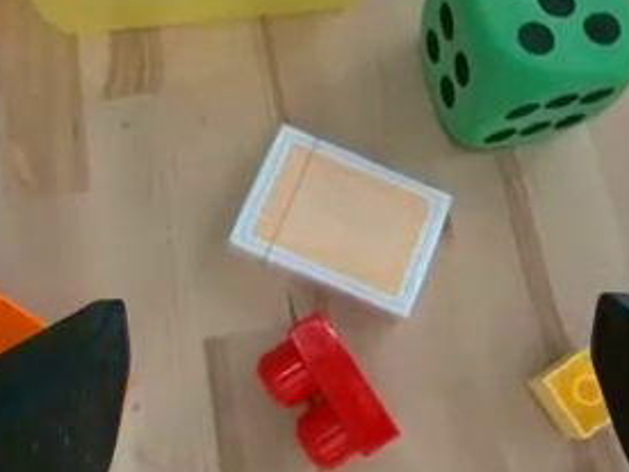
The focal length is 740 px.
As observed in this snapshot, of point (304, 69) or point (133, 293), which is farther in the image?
point (304, 69)

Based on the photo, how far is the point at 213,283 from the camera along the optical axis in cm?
35.8

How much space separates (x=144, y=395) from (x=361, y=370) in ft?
0.331

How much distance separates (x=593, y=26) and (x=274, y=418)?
22.7 cm

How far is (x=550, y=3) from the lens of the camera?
32.7cm

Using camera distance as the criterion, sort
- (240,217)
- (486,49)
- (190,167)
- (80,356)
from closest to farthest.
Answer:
(80,356) → (486,49) → (240,217) → (190,167)

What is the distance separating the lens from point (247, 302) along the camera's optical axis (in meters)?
0.358

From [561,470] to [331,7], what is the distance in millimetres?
260

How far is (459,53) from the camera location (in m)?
0.347

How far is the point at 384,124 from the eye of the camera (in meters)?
0.390

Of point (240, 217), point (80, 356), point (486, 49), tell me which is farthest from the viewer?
point (240, 217)

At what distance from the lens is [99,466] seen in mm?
95

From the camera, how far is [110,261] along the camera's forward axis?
356mm

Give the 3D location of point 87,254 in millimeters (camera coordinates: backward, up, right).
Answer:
(-355, -9, -109)

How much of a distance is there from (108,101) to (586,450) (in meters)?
0.290

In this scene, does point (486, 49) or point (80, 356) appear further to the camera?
point (486, 49)

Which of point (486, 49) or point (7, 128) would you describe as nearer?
point (486, 49)

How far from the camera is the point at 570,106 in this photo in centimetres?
34.8

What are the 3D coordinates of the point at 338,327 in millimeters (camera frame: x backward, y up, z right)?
(-359, -43, 11)

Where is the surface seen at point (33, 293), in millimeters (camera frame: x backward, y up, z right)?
(-348, -27, -132)

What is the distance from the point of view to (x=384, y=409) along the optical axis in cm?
32.0

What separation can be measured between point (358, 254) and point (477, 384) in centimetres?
8.5
